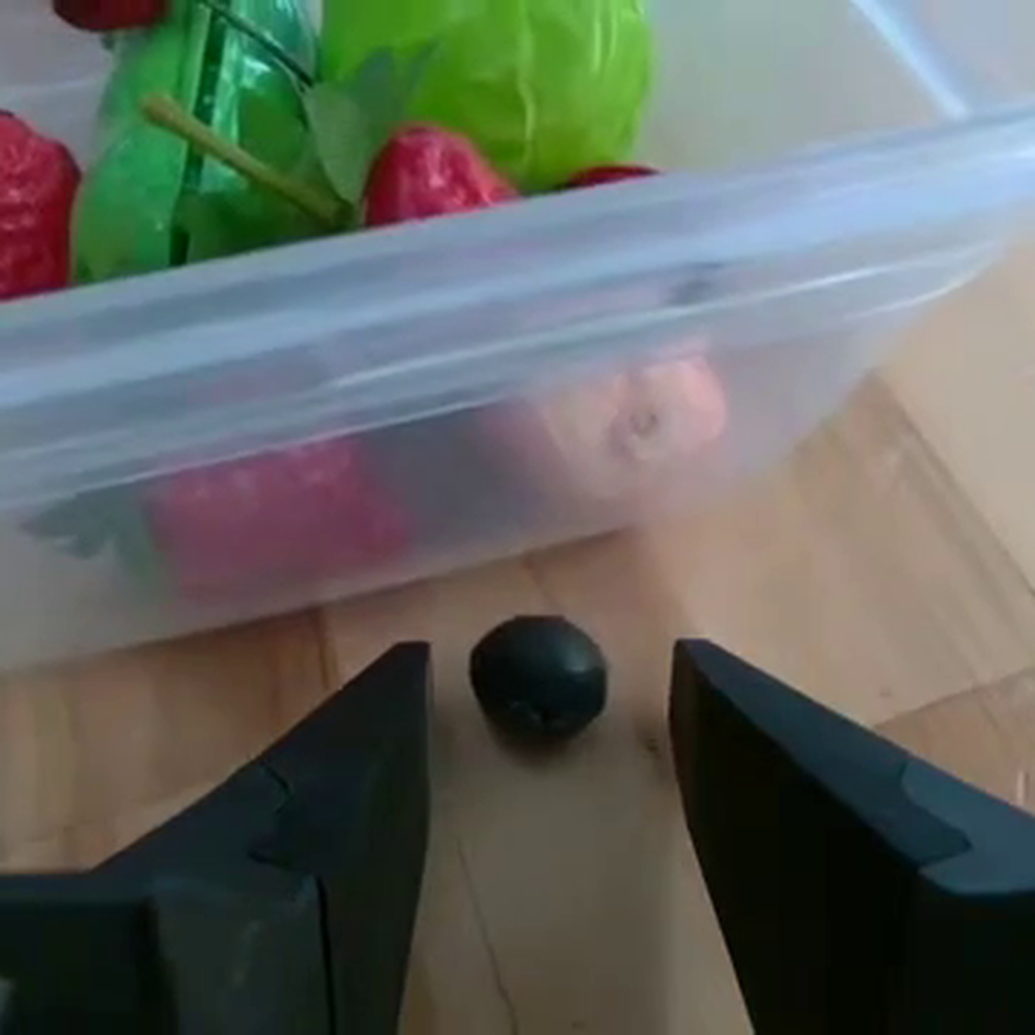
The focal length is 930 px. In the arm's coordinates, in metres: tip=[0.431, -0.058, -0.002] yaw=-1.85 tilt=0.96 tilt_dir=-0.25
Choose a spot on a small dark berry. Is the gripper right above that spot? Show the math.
Small dark berry: at (539, 682)
Where the gripper would land: (565, 679)
Error right in the image ≈ -0.003 m
Error up in the image ≈ -0.002 m
Image right, in the arm's axes = (cos(yaw), sin(yaw)) = (cos(-1.85), sin(-1.85)) = (-0.276, -0.961)
Image up, in the arm's axes = (-sin(yaw), cos(yaw)) = (0.961, -0.276)
Move = error right × image right + error up × image up = -0.003 × (-0.276, -0.961) + (-0.002) × (0.961, -0.276) = (-0.001, 0.003) m
Goal = tip + move = (0.431, -0.058) + (-0.001, 0.003) = (0.430, -0.055) m
Length of the move = √((-0.001)² + 0.003²) = 0.003 m
Lined up (within 0.02 m)? 0.003 < 0.02, so yes
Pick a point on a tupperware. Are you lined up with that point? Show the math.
Tupperware: at (746, 214)
Where the gripper would land: (565, 679)
Error right in the image ≈ 0.012 m
Error up in the image ≈ 0.011 m
Image right, in the arm's axes = (cos(yaw), sin(yaw)) = (cos(-1.85), sin(-1.85)) = (-0.276, -0.961)
Image up, in the arm's axes = (-sin(yaw), cos(yaw)) = (0.961, -0.276)
Move = error right × image right + error up × image up = 0.012 × (-0.276, -0.961) + 0.011 × (0.961, -0.276) = (0.007, -0.015) m
Goal = tip + move = (0.431, -0.058) + (0.007, -0.015) = (0.438, -0.073) m
Length of the move = √(0.007² + (-0.015)²) = 0.017 m
Lined up (within 0.02 m)? 0.017 < 0.02, so yes
